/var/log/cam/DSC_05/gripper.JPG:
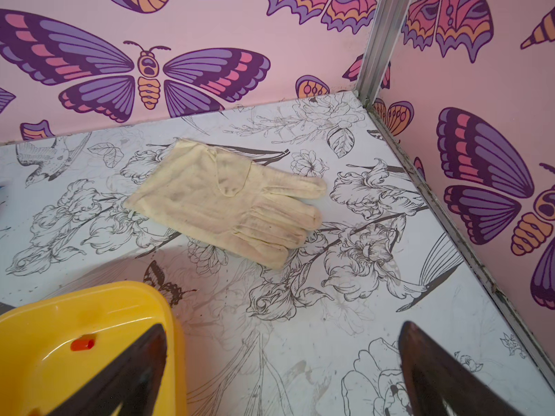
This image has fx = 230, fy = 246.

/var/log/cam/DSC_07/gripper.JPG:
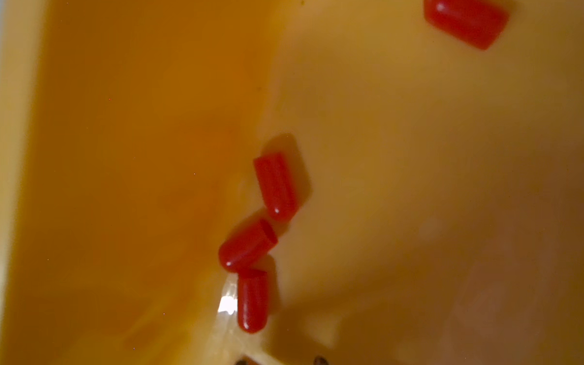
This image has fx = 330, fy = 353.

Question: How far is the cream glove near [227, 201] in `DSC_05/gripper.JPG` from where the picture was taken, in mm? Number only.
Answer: 319

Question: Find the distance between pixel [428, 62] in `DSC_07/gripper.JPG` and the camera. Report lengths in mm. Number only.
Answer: 89

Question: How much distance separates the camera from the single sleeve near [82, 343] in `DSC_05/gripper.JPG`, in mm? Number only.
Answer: 229

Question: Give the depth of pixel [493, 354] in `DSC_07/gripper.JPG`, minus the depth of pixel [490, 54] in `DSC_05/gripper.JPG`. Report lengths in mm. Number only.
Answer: -165

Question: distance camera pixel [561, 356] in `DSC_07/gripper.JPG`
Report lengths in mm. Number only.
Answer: 94

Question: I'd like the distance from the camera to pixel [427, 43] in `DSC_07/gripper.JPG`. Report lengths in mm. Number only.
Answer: 88

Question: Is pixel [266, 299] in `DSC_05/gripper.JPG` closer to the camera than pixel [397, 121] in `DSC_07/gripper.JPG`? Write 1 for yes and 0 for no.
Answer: 0

